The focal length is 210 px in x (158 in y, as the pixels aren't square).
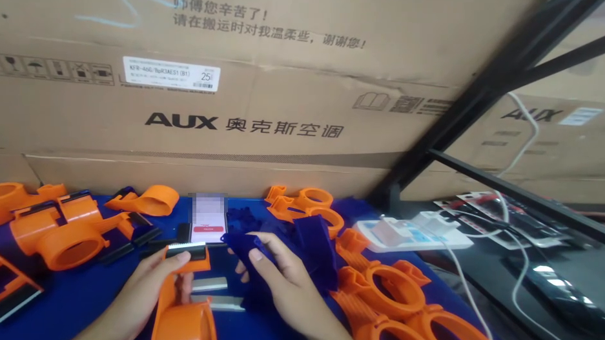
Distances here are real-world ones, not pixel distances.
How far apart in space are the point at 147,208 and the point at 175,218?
0.068 m

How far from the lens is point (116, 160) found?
32.9cm

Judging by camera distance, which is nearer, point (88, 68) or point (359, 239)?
point (88, 68)

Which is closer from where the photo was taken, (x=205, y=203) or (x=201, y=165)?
(x=201, y=165)

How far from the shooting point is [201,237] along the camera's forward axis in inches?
15.32

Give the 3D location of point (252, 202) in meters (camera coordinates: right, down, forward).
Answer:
(-0.124, 0.107, 0.525)

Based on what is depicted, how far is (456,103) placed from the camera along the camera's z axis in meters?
0.512

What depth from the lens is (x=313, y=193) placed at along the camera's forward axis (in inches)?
23.27

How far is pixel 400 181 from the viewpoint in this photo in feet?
2.089

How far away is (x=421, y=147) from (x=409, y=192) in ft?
0.746

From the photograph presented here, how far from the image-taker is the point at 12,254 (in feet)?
0.874

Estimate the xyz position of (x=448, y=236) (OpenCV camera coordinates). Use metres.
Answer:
(0.287, 0.179, 0.618)

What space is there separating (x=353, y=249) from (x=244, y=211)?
23.0 cm

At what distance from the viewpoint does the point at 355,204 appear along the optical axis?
2.260ft

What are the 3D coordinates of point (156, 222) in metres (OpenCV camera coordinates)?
(-0.298, 0.154, 0.383)

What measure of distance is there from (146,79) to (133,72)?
0.071ft

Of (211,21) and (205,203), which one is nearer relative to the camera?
(211,21)

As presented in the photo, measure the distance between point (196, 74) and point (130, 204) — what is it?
0.374 metres

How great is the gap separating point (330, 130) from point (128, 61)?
39.6 centimetres

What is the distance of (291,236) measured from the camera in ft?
1.527

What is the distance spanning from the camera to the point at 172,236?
376 mm
